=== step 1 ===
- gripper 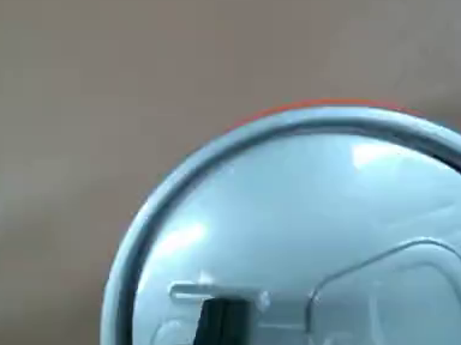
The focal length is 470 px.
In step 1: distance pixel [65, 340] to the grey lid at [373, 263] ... 32.5cm
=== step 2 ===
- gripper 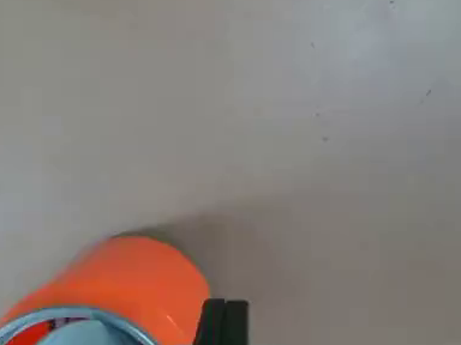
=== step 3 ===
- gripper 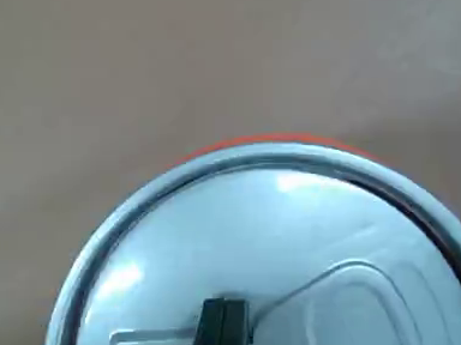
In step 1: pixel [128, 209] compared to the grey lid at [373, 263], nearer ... the grey lid at [373, 263]
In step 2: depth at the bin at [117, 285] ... 38.1cm
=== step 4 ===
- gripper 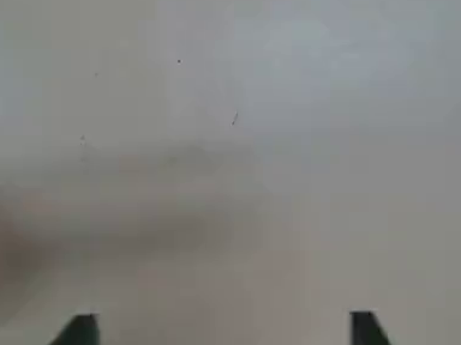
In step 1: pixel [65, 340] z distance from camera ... 39.8cm
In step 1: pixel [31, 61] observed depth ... 39.7cm
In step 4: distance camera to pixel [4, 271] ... 62.2cm
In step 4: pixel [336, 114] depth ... 57.3cm
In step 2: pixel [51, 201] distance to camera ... 54.2cm
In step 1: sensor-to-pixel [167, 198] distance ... 16.6cm
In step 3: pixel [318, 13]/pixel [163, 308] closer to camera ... pixel [163, 308]
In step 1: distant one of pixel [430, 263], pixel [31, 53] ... pixel [31, 53]
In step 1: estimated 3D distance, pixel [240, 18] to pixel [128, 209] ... 17.7cm
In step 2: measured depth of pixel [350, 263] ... 54.0cm
